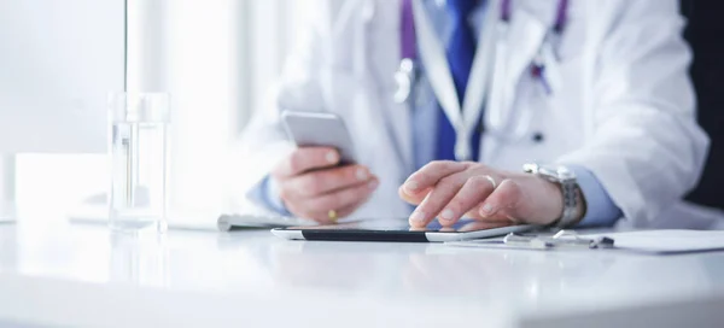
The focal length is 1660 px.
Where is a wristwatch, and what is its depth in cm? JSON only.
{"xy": [566, 189], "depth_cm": 170.0}
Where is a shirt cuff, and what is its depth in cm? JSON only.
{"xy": [595, 200], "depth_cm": 175.6}
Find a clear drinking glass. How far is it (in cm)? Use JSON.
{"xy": [139, 162], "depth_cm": 155.6}
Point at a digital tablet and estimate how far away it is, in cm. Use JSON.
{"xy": [397, 232], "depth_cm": 136.1}
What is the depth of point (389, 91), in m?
2.347
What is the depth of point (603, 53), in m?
2.170
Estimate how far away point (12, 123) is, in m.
1.600
